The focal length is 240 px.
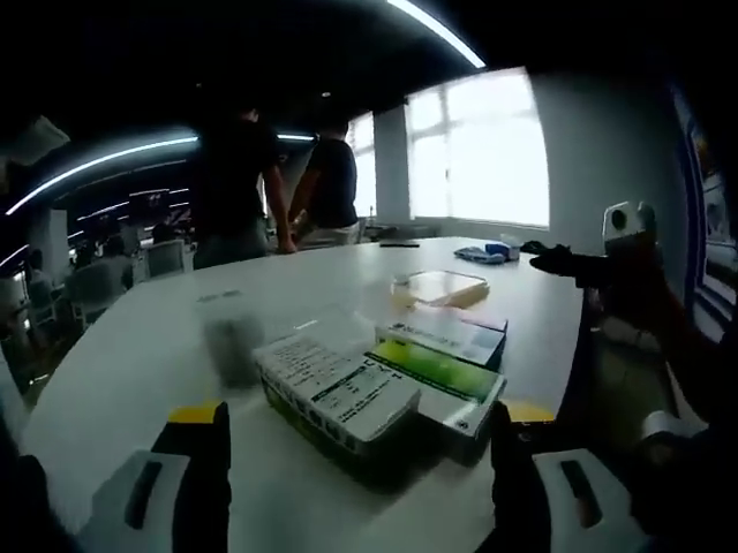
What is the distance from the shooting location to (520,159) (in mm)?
1768

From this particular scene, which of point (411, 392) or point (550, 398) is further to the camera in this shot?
point (550, 398)

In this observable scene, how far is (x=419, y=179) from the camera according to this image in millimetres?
2822

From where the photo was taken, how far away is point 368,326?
1.137ft

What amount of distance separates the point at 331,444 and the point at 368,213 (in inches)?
149.04

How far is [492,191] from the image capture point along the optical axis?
2.12 m

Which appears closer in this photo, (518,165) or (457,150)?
(518,165)

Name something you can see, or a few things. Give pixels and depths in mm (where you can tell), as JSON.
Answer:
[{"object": "clear tray", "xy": [436, 287]}, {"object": "medicine boxes", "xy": [386, 375], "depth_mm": 153}, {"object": "white table", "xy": [127, 346]}]

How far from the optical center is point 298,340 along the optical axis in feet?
0.65

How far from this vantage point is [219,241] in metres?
1.04

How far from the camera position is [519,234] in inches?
78.96

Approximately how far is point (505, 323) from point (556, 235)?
2186 mm

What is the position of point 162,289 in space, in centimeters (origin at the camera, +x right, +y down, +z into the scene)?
(-69.0, -0.5, 61.3)

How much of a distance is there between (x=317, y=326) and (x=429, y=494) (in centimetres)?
28.0

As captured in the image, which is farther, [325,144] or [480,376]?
[325,144]

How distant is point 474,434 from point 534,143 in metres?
2.59

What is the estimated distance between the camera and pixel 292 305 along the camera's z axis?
44.4 cm

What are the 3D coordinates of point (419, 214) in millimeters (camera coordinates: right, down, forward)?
(678, -976, 2974)
